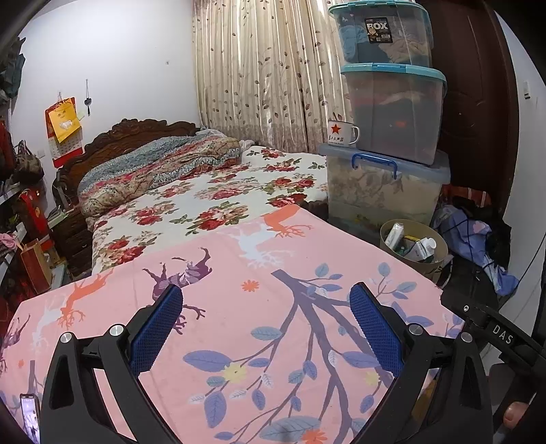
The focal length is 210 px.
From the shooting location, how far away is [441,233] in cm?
65.4

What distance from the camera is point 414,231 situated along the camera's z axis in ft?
1.768

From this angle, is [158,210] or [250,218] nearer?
[250,218]

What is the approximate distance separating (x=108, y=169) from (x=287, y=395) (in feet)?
6.741

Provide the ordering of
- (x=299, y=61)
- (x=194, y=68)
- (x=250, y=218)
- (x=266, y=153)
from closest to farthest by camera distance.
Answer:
(x=250, y=218) → (x=299, y=61) → (x=266, y=153) → (x=194, y=68)

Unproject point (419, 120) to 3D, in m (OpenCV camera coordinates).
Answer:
(0.459, -0.332, 0.446)

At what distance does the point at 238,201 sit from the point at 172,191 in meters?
0.571

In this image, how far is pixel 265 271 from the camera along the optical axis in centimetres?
42.0

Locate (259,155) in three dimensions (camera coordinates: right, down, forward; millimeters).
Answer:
(-69, -580, 1577)

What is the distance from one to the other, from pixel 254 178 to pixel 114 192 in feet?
3.082

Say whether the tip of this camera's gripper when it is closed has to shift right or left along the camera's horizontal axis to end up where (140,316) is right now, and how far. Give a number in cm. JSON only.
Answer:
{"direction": "left", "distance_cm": 5.8}

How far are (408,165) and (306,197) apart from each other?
49.2cm

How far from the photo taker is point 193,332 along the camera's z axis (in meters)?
0.292

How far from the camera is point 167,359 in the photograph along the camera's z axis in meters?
0.244

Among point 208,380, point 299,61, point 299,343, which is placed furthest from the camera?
point 299,61

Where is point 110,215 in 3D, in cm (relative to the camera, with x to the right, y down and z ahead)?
(-96.0, -8.3, 101.1)

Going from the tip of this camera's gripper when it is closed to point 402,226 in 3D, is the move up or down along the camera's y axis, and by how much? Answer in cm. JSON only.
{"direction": "up", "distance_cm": 4.4}

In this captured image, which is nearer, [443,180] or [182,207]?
[443,180]

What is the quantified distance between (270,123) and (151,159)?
113.5 cm

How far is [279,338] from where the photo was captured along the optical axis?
28.0 centimetres

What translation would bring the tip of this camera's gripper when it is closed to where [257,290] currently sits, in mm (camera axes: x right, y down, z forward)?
(-18, 77, 243)

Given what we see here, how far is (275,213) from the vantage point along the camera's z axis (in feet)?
2.157

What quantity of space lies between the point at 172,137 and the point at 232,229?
1949mm

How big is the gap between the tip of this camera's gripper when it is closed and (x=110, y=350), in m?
0.099

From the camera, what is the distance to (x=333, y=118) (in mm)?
1209

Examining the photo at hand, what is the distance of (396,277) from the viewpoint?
0.356 meters

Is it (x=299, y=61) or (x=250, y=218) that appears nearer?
(x=250, y=218)
